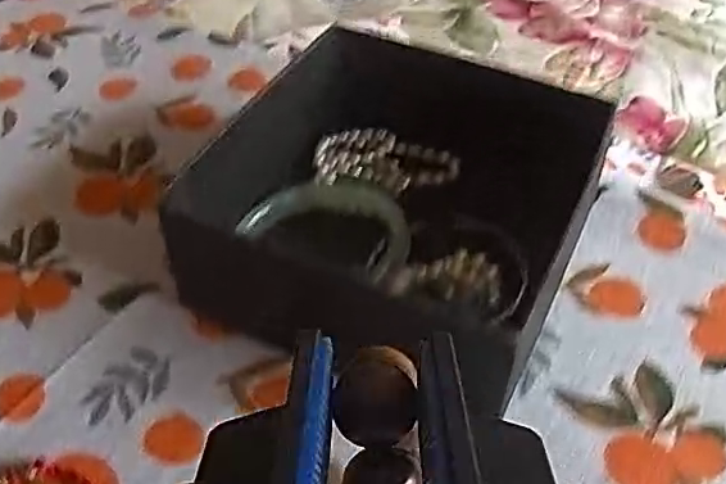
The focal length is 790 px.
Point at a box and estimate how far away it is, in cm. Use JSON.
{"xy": [329, 288], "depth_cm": 23.8}
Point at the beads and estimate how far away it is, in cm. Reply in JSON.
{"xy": [379, 405], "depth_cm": 11.3}
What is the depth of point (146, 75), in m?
0.41
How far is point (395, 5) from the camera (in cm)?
104.8
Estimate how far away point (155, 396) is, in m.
0.26
